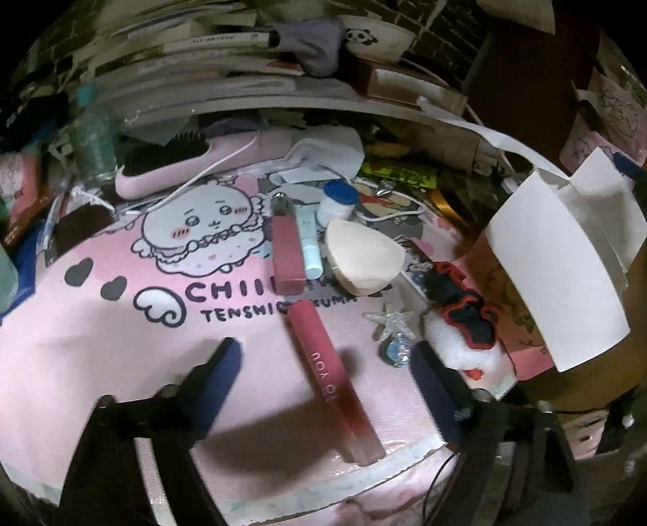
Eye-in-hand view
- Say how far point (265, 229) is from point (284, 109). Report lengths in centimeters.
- approx. 20.3 centimeters
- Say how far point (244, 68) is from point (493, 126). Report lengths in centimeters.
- approx. 62.6 centimeters
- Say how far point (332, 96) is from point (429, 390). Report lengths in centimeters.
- approx. 27.3 centimeters
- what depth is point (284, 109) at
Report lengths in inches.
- approx. 11.0 inches
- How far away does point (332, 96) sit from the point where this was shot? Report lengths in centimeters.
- approx. 21.7 centimeters
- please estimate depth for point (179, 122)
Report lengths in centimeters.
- approx. 16.9 centimeters
